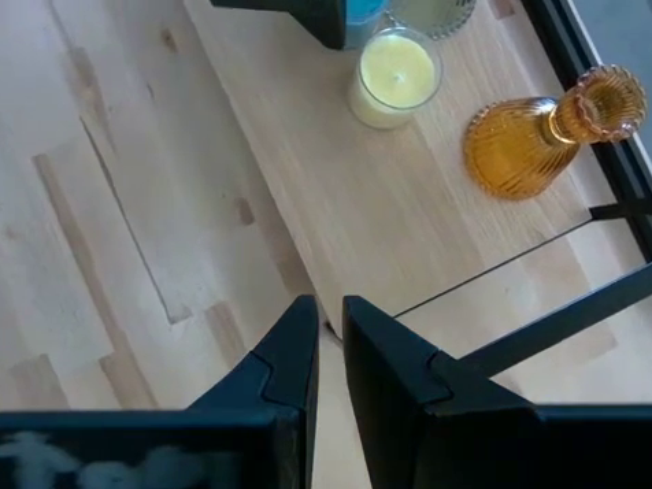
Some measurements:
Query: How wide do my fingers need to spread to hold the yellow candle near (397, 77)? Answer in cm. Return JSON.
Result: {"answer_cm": 4.8}
